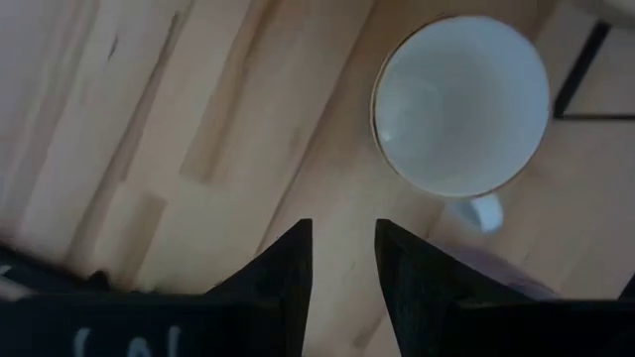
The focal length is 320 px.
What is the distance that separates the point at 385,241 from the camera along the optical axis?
0.305 feet

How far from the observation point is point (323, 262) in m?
0.299

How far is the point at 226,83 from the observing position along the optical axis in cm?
27.5

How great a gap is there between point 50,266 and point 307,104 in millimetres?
283

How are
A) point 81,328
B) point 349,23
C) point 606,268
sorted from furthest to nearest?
point 606,268, point 349,23, point 81,328

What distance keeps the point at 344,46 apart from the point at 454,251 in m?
0.211

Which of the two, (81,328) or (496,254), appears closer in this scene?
(81,328)

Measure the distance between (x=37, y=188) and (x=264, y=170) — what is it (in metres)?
0.208

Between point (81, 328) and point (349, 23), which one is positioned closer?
point (81, 328)

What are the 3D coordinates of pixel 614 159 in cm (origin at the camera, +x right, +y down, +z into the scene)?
(26.9, -2.0, 29.0)

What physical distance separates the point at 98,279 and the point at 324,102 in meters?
0.266

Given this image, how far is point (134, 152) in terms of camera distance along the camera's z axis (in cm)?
28.3

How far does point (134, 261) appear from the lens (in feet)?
0.976

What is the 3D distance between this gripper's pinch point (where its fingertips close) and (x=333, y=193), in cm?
18.1

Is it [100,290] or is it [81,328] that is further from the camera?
[100,290]

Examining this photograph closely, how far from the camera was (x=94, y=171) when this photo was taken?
0.285 metres

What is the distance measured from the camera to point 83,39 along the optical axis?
26.9 cm

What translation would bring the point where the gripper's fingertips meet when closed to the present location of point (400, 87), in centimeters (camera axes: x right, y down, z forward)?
(5.7, -9.7, 15.8)

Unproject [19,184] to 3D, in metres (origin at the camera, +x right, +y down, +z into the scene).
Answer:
(-0.272, 0.003, 0.287)

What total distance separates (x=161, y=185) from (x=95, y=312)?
28.0 centimetres

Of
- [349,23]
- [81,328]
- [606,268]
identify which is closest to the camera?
[81,328]

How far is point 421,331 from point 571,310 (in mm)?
42

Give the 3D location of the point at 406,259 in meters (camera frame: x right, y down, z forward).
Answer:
(0.021, 0.019, 0.078)

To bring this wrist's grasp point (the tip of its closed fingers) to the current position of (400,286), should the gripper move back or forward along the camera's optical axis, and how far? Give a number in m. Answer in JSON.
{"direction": "back", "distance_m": 0.026}

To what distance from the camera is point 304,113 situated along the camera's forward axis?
280 mm

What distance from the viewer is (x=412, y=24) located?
0.889 feet

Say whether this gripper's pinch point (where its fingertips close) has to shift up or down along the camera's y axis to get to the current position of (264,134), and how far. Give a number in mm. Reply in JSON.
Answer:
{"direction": "up", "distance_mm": 60}
